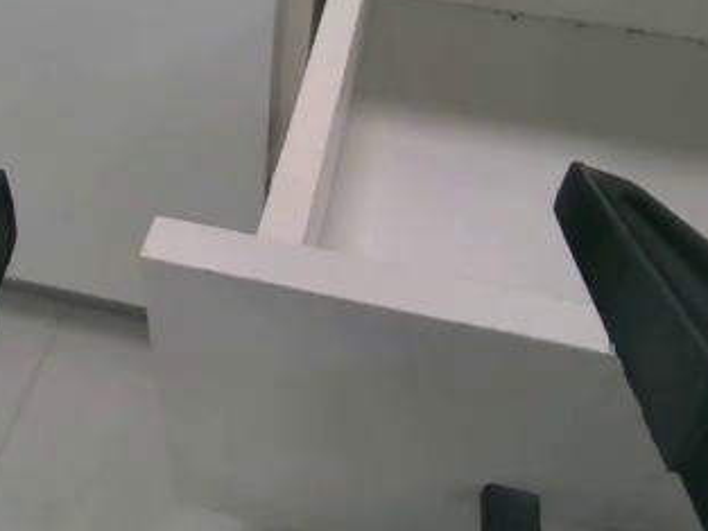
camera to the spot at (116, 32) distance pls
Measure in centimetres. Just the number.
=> 43.9
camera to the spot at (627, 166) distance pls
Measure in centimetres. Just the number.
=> 52.4
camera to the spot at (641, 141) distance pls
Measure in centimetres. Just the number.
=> 54.0
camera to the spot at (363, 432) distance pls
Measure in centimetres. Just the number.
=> 28.3
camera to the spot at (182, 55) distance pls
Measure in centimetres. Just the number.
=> 44.8
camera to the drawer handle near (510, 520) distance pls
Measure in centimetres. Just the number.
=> 28.8
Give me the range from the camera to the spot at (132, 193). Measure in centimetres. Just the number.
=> 55.0
